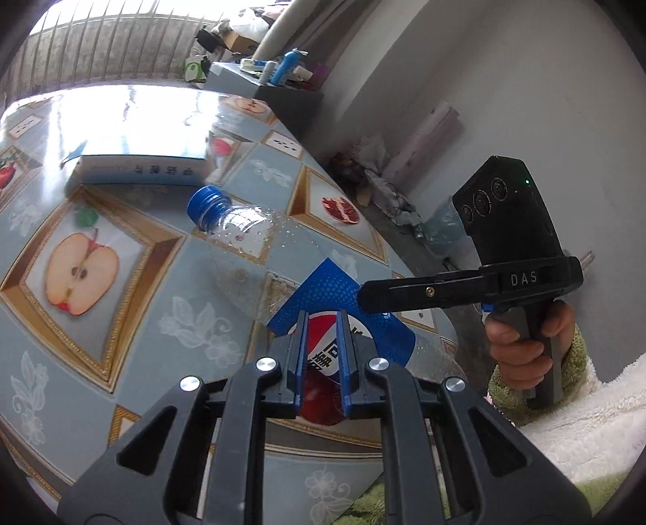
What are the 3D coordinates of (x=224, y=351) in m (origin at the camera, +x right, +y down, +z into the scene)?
(-0.064, 0.060, 0.141)

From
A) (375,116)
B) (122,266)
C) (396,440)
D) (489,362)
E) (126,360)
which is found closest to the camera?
(396,440)

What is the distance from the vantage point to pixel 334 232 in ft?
0.91

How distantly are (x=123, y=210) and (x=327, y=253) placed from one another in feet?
0.65

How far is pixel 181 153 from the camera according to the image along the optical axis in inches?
7.34

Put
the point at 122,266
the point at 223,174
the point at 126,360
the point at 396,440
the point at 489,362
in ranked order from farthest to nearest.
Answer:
the point at 489,362 → the point at 223,174 → the point at 122,266 → the point at 126,360 → the point at 396,440

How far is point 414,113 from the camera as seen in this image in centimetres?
150.3

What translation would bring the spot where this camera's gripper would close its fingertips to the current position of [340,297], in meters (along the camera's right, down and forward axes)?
(0.009, -0.013, 0.004)

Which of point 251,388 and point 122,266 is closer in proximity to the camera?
point 251,388

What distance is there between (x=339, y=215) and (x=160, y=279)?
0.720 ft

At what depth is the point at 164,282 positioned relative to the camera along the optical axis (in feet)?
0.48

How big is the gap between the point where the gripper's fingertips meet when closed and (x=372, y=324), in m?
0.03

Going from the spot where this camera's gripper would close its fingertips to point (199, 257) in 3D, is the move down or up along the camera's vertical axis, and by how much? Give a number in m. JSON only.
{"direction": "up", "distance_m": 0.035}

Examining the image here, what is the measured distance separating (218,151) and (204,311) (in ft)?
0.68

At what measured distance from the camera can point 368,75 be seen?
1094 millimetres

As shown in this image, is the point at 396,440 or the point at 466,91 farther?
the point at 466,91

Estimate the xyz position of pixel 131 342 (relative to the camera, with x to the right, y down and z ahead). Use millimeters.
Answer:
(-117, 51, 109)

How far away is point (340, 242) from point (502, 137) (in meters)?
1.67

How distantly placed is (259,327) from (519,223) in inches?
7.94

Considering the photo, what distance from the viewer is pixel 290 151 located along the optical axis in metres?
0.35

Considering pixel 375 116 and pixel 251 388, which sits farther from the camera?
pixel 375 116

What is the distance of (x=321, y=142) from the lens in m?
1.41

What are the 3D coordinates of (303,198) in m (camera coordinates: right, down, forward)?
(-0.026, -0.070, 0.288)

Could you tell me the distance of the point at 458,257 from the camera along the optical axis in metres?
1.61

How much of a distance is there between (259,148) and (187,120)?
0.398ft

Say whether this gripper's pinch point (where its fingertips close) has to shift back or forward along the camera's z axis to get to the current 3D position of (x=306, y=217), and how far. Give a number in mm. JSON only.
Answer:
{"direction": "forward", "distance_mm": 138}

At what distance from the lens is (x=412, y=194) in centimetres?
172.5
